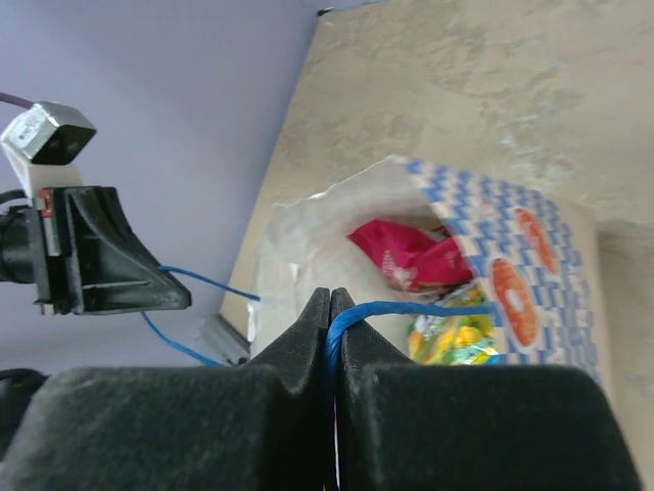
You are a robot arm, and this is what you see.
From the viewpoint of this photo, pixel (x=417, y=149) is sixty-one centimetres away.
The nearer to the camera, of pixel (x=618, y=54) and pixel (x=189, y=65), is pixel (x=618, y=54).
The image puts pixel (x=104, y=89) at a depth of seventy centimetres.
Comparing pixel (x=146, y=273) and pixel (x=167, y=234), the smaller distance from the camera belongs to pixel (x=146, y=273).
The segment joining pixel (x=146, y=102) and pixel (x=146, y=273) has a length of fifty-five centimetres.
